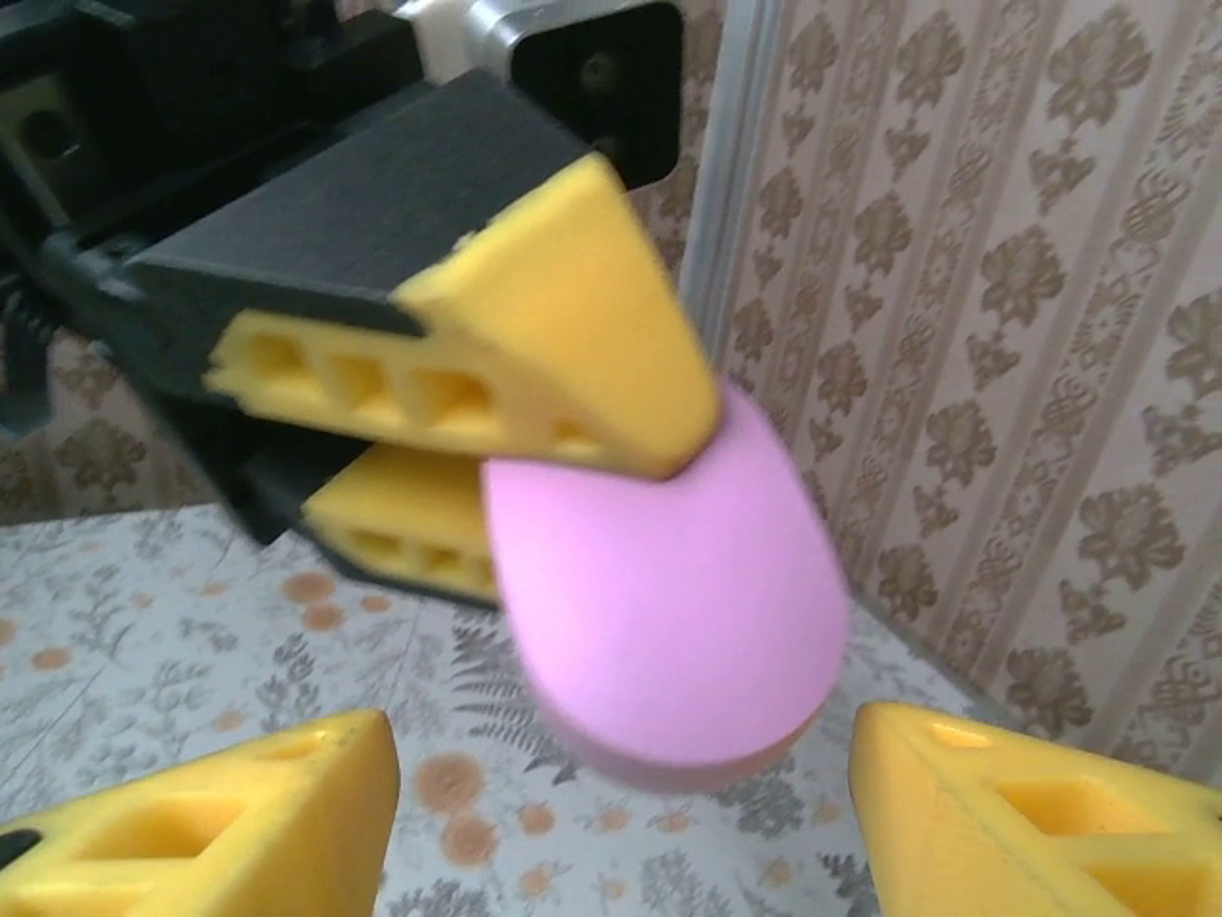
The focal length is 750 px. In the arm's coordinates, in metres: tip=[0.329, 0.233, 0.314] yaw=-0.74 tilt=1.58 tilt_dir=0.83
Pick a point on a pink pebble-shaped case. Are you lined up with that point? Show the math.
Pink pebble-shaped case: at (676, 606)
Spot straight below the gripper: (626, 742)
Gap right in the image ≈ 0.002 m
Gap up in the image ≈ -0.001 m
Image right, in the arm's axes = (cos(yaw), sin(yaw)) = (cos(-0.74), sin(-0.74)) = (0.738, -0.674)
Image up, in the arm's axes = (-sin(yaw), cos(yaw)) = (0.674, 0.738)
Move = gap right * image right + gap up * image up = 0.002 * (0.738, -0.674) + (-0.001) * (0.674, 0.738) = (0.001, -0.002) m
New position = tip + move = (0.329, 0.233) + (0.001, -0.002) = (0.330, 0.231) m
Length of the move = sqrt(0.001^2 + (-0.002)^2) = 0.002 m
Lined up (within 0.02 m)? 0.002 < 0.02, so yes
